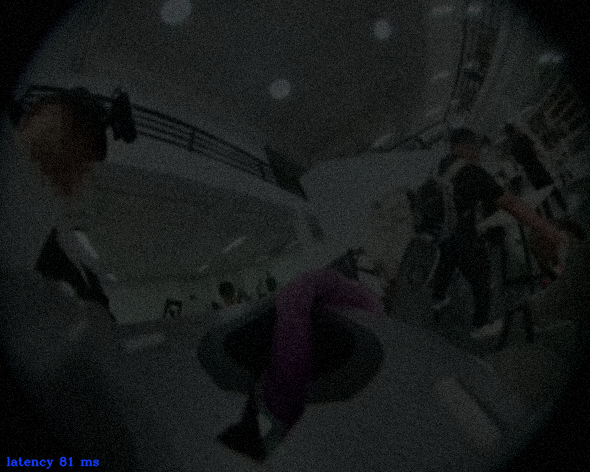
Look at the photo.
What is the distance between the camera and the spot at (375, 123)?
~5.01m
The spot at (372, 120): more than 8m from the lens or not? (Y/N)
N
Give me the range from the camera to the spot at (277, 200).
~2.49m
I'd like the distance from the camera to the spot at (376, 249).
~2.79m
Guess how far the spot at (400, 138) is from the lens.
~5.65m
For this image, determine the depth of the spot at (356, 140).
~5.88m
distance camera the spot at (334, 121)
~4.61m
